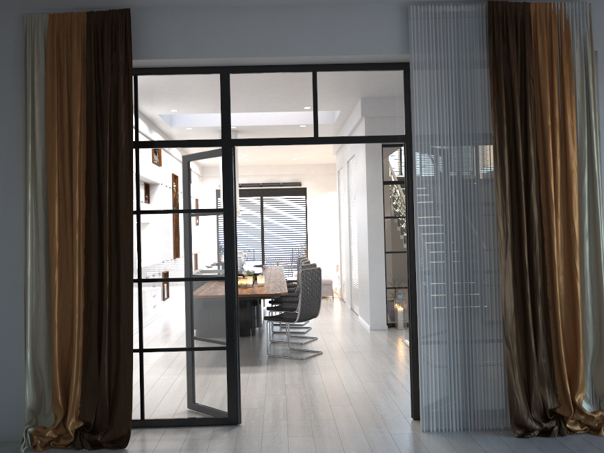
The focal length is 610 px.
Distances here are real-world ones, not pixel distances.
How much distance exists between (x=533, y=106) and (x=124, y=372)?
3.40 m

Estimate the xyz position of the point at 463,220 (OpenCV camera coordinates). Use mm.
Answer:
(1148, -44, 4367)

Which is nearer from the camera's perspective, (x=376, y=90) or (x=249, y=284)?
(x=376, y=90)

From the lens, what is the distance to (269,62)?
14.8ft

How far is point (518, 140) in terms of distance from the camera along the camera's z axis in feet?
14.1

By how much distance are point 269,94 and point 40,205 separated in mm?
1843

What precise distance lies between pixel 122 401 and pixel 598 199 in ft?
11.7

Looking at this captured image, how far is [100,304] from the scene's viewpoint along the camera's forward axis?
4214 millimetres

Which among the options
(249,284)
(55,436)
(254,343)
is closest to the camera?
(55,436)

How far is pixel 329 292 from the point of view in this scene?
42.4 feet

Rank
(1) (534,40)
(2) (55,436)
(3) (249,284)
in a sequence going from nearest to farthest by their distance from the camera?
(2) (55,436), (1) (534,40), (3) (249,284)

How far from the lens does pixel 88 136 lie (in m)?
4.25

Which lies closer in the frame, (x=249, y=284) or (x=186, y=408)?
(x=186, y=408)

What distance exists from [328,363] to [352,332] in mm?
2079

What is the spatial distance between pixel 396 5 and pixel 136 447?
3.61 metres

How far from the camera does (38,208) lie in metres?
4.23

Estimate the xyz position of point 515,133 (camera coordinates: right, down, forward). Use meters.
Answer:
(1.50, -0.65, 4.30)

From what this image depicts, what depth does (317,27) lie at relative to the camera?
439cm

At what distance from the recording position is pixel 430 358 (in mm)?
4361

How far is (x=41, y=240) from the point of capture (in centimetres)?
422

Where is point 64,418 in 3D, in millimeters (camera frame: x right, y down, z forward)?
(-1647, 1329, 4174)

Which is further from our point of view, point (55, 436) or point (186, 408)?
point (186, 408)

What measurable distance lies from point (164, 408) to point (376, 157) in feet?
17.5
